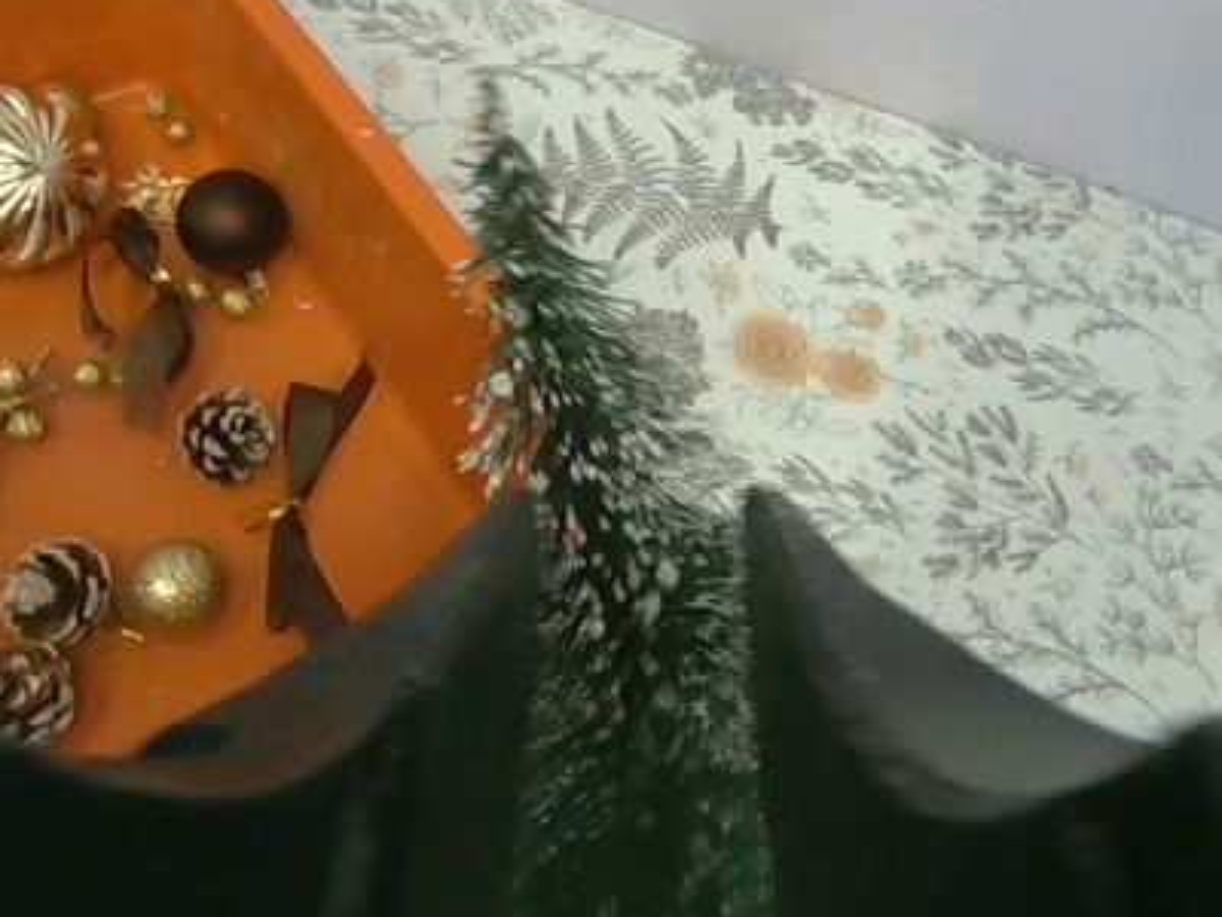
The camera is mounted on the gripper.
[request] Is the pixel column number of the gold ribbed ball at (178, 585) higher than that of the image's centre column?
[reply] No.
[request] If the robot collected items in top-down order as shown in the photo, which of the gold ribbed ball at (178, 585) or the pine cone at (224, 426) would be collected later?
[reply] The gold ribbed ball.
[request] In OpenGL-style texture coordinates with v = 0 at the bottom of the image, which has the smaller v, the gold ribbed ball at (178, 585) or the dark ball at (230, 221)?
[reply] The gold ribbed ball.
